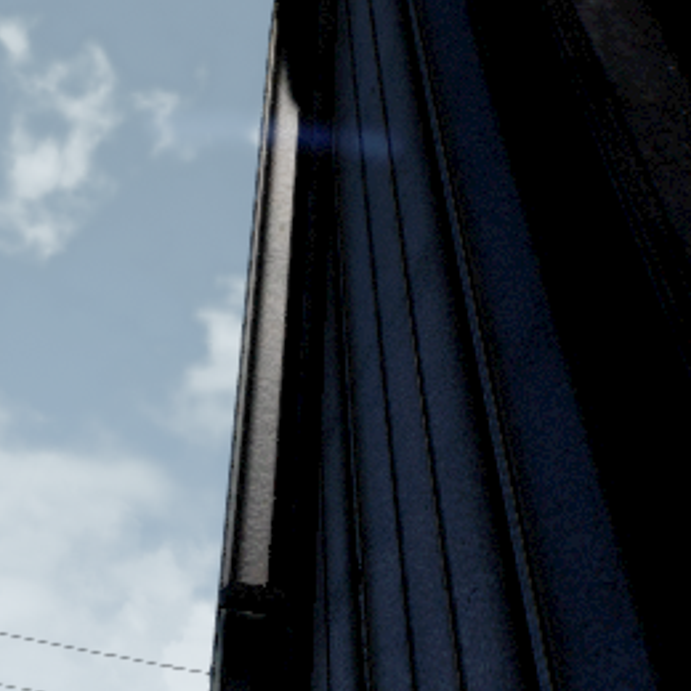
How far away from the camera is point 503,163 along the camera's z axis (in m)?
3.14

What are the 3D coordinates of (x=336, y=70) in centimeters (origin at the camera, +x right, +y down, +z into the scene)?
(-10, -197, 614)

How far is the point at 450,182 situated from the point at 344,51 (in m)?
2.79

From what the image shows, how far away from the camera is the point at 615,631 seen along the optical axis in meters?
2.13

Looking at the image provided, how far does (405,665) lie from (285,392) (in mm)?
2496

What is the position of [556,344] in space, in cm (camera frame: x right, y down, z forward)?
(56, -1, 259)

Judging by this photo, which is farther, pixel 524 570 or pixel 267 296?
pixel 267 296

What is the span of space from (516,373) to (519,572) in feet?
1.95

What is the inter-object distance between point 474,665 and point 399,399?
49.6 inches

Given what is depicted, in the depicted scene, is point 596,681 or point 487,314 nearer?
point 596,681

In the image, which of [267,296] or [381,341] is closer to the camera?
[381,341]

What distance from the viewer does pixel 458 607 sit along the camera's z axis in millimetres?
2892

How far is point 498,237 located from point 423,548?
3.73 ft

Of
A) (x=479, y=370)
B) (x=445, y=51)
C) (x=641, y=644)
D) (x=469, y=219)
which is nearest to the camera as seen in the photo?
(x=641, y=644)

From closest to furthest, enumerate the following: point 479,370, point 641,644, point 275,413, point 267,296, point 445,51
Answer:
1. point 641,644
2. point 479,370
3. point 445,51
4. point 275,413
5. point 267,296

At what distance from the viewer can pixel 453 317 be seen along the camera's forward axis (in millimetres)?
3338

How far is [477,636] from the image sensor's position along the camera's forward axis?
274cm

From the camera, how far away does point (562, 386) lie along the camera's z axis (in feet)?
8.29

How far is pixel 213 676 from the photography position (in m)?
4.65

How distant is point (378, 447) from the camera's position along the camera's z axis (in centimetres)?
389

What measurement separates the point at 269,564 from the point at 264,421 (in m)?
0.91

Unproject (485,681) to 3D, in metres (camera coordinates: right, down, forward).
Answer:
(0.38, 0.97, 2.65)

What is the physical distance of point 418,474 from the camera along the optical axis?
3401 millimetres
